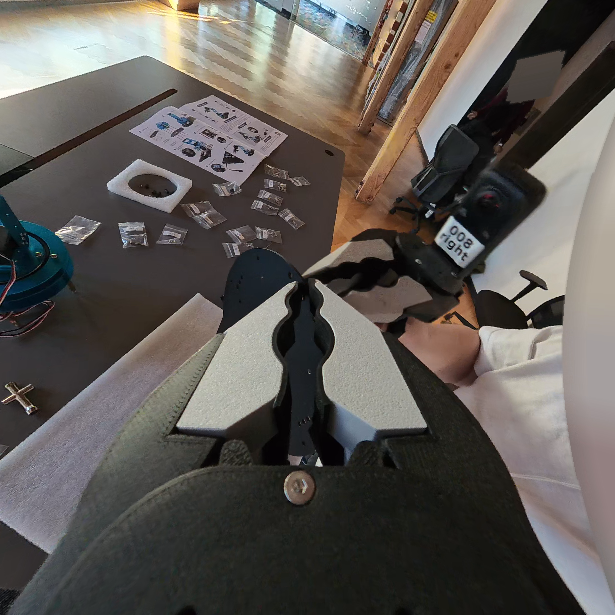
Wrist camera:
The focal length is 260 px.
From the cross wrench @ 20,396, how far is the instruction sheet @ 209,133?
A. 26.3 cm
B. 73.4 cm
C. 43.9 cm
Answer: B
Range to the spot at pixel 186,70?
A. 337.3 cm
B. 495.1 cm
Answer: A
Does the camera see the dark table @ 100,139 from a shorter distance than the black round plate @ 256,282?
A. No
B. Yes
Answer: A
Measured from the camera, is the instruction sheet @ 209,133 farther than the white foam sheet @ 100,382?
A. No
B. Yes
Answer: B
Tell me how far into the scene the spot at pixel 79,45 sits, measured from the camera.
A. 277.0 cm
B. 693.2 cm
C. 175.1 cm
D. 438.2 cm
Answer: A
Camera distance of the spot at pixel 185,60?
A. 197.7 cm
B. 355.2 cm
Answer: B
